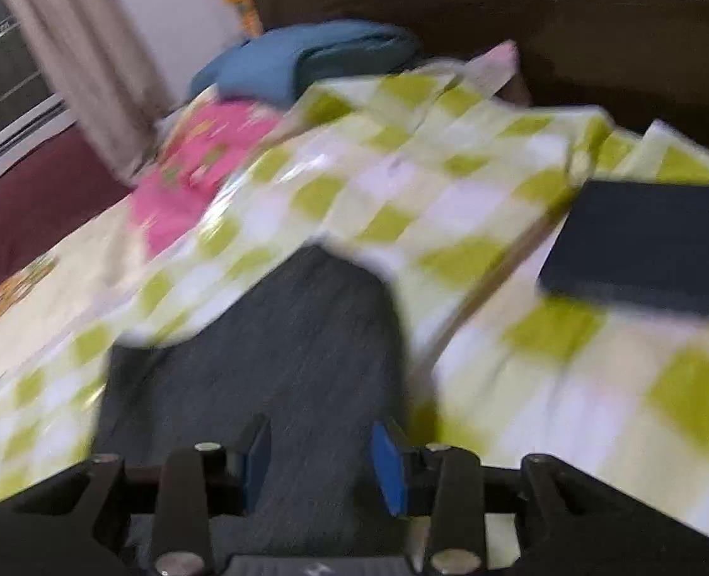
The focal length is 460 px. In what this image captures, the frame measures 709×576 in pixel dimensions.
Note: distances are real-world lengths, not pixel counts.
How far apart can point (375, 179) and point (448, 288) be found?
0.196 metres

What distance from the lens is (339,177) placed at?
1.625 ft

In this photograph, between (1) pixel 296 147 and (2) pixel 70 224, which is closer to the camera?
(1) pixel 296 147

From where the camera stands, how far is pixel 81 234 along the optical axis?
95.6 centimetres

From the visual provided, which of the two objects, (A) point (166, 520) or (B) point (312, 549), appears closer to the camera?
(A) point (166, 520)

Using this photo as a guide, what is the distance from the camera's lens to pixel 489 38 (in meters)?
0.542

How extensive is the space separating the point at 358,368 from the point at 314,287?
0.248 ft

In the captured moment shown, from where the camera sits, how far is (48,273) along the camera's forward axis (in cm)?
82.5

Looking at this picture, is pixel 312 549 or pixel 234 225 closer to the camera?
pixel 312 549

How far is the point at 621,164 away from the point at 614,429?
0.280 m

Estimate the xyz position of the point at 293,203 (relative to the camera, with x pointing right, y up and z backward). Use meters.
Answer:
(-0.066, 0.093, -0.510)

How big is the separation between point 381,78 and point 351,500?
0.495 metres

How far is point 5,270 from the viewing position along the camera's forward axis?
5.533 ft

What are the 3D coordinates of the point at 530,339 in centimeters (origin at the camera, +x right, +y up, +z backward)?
(10.5, -3.0, -26.5)

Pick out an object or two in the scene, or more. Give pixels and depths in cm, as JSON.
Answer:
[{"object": "pants", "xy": [272, 346], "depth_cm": 28.3}, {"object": "dark flat slab", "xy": [701, 258], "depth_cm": 24.3}]

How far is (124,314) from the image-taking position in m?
0.552

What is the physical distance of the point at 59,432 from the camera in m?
0.394

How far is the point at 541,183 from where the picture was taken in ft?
1.200
